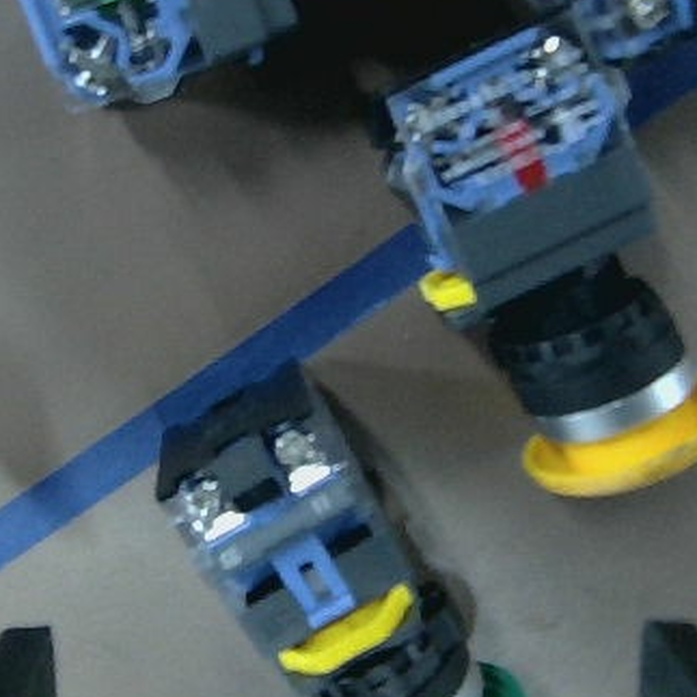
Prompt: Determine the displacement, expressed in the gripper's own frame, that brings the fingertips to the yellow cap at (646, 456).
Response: Right: 4.8 centimetres, then up: 2.9 centimetres, then forward: 0.6 centimetres.

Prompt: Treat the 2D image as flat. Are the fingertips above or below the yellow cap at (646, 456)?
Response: Below.

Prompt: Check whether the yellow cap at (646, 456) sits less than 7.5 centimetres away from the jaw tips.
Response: Yes.

